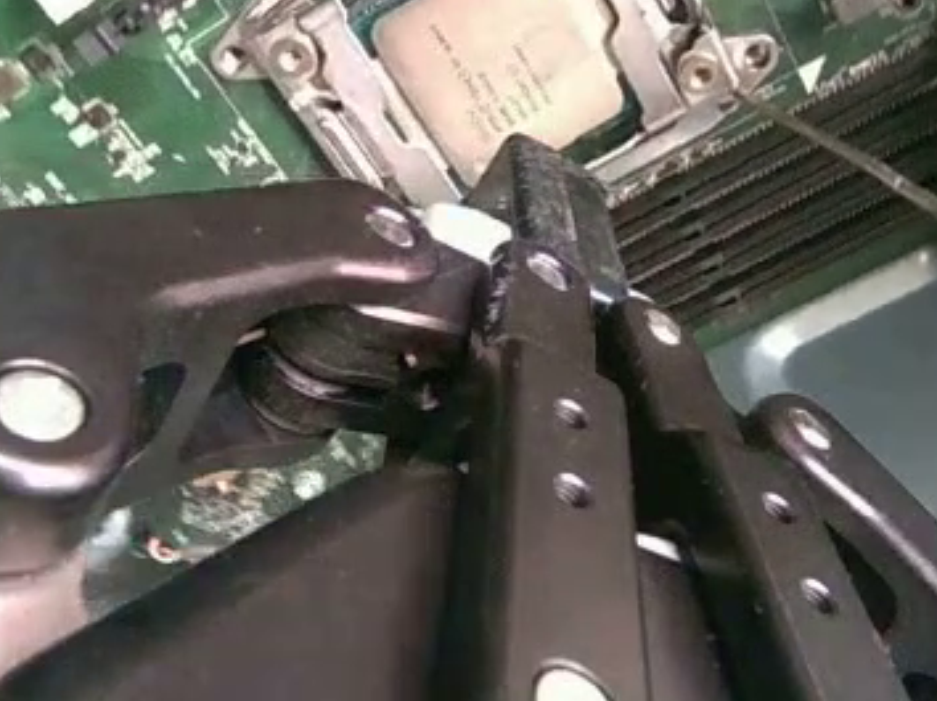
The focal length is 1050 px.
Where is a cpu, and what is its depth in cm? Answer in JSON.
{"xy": [488, 64], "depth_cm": 21.5}
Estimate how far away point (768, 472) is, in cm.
9.8
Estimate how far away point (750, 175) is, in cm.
23.7
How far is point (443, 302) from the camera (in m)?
0.118
